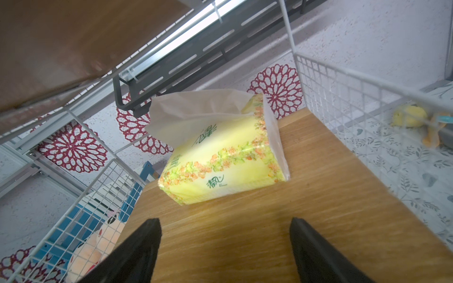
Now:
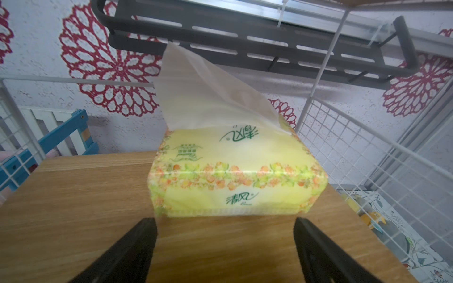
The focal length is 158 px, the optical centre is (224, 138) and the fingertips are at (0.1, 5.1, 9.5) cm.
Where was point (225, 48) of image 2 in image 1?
[193, 69]
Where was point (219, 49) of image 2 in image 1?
[189, 73]
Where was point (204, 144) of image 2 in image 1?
[183, 152]
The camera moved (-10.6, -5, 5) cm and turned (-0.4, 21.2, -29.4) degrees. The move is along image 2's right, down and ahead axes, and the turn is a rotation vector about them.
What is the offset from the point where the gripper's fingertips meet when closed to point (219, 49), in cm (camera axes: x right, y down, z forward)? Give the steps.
Same point in image 1: (189, 73)
Lens distortion: small
With the camera's turn undone = (189, 73) rotated by (0.4, -21.2, 29.4) degrees = (166, 38)
Disparity in x = 166 − 219 = -53 px
Pixels from centre = 166 − 224 = -58 px
Depth = (focal length × move right − pixels from centre × move ahead) ÷ disparity = (158 × (-10.6) − (-58) × 5) ÷ (-53) = (-1674.8 − (-290)) ÷ (-53) = -1384.8 ÷ (-53) = 26.1 cm
Right of the camera ≈ -0.8 cm
Down from the camera ≈ -13.8 cm
Offset = (right, down, depth) − fingertips = (-0.8, -13.8, 26.1) − (0.1, 5.1, 9.5) = (-0.9, -18.9, 16.6) cm
Between the fingers? no
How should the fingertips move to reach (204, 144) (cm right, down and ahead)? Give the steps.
Same point in image 1: (183, 152)
Lens distortion: small
With the camera's turn undone = (183, 152) rotated by (0.4, -21.2, 29.4) degrees = (111, 111)
Disparity in x = 111 − 204 = -93 px
Pixels from centre = 111 − 224 = -113 px
Depth = (focal length × move right − pixels from centre × move ahead) ÷ disparity = (158 × (-10.6) − (-113) × 5) ÷ (-93) = (-1674.8 − (-565)) ÷ (-93) = -1109.8 ÷ (-93) = 11.9 cm
Right of the camera = (x − centre x) × depth ÷ focal length = (204 − 224) × 11.9 ÷ 158 = -1.5 cm
Down from the camera = (y − centre y) × depth ÷ focal length = (144 − 138) × 11.9 ÷ 158 = 0.5 cm
Offset = (right, down, depth) − fingertips = (-1.5, 0.5, 11.9) − (0.1, 5.1, 9.5) = (-1.6, -4.6, 2.4) cm
Between the fingers? no
